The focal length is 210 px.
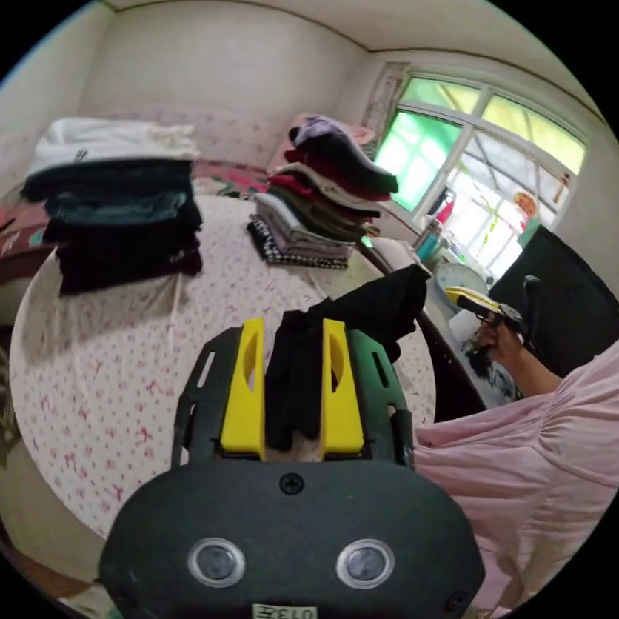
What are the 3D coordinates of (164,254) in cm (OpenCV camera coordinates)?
(-36.4, -14.7, 44.3)

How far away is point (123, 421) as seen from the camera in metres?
0.23

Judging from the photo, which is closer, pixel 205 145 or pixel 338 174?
pixel 338 174

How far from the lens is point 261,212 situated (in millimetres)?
790

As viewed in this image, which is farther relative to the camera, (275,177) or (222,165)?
(222,165)

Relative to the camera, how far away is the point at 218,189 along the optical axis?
131.1cm

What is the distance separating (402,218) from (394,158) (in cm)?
93.8

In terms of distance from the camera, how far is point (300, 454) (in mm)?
322

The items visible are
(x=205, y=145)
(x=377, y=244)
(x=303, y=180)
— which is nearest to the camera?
(x=303, y=180)

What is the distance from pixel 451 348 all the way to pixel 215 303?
905 mm

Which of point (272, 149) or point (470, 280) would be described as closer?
point (470, 280)

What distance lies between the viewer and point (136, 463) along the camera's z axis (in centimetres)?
19.3

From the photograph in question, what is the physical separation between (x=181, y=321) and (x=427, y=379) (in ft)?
2.46

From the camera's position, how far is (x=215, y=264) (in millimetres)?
594

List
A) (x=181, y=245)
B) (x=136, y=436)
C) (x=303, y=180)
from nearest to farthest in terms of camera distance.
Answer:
1. (x=136, y=436)
2. (x=181, y=245)
3. (x=303, y=180)

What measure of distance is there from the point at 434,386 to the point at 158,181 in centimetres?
94.3

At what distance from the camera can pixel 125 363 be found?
29.4cm

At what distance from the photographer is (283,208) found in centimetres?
67.2

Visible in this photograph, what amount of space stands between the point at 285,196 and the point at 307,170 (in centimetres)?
12.6

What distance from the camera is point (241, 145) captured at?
2111 millimetres

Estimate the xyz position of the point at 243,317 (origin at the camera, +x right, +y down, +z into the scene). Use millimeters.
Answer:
(-162, 18, 497)

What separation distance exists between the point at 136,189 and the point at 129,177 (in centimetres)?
3.2

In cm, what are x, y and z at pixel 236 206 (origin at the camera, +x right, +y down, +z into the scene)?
(-37.1, -54.7, 98.3)
